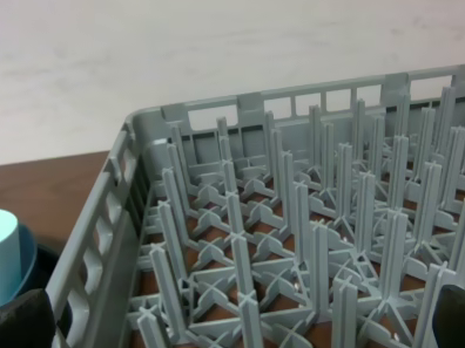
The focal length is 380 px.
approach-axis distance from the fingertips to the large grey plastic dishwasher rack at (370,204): 8 inches.
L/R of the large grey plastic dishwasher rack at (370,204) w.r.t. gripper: Right.
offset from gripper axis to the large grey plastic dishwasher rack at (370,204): 4 inches to the right and 3 inches down.
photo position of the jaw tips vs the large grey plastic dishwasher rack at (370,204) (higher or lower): Lower.
